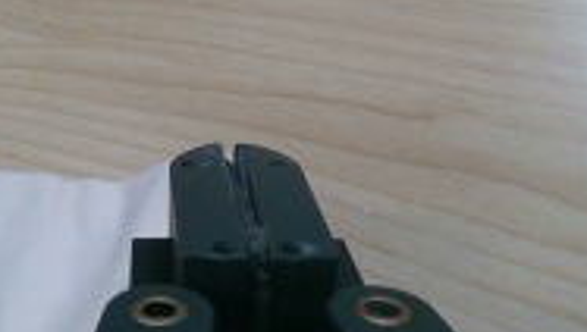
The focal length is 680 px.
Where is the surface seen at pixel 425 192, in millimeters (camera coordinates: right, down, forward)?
(31, 6, 173)

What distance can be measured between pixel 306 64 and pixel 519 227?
75mm

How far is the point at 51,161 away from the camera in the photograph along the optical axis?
0.190 metres

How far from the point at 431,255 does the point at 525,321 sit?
2.3 cm

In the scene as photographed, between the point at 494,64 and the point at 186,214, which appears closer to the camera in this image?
the point at 186,214

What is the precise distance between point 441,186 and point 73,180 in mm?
97

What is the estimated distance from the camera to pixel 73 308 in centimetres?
16.0

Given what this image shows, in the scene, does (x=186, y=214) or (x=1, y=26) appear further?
(x=1, y=26)

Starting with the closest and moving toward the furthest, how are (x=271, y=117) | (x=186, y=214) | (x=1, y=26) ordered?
(x=186, y=214) → (x=271, y=117) → (x=1, y=26)

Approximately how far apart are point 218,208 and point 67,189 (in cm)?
10.7

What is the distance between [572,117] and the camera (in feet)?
0.601

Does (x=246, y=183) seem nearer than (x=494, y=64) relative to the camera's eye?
Yes

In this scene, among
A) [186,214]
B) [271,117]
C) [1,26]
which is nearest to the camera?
[186,214]

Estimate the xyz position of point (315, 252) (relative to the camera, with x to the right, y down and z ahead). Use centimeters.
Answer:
(0.2, 1.0, 8.2)

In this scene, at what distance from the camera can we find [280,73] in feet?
0.665

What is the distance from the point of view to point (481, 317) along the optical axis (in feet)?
0.499

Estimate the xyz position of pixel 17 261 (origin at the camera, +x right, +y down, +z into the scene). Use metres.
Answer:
(-0.072, 0.025, 0.170)

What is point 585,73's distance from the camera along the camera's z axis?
19.1 centimetres

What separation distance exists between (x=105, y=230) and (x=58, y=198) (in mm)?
19

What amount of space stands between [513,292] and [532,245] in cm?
1.3

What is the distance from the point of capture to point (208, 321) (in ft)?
0.232

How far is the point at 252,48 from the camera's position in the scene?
210mm

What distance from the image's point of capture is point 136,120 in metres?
0.196
